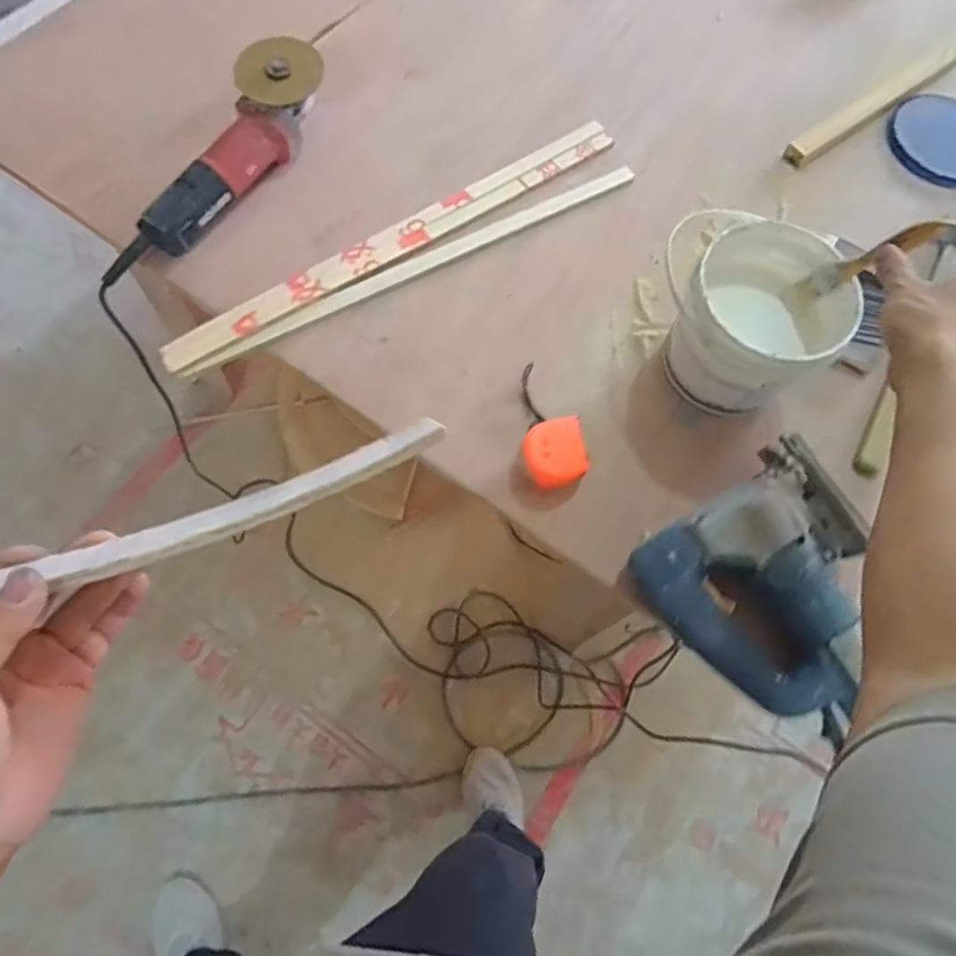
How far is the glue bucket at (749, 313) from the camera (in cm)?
69.9
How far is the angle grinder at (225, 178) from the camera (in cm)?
77.0
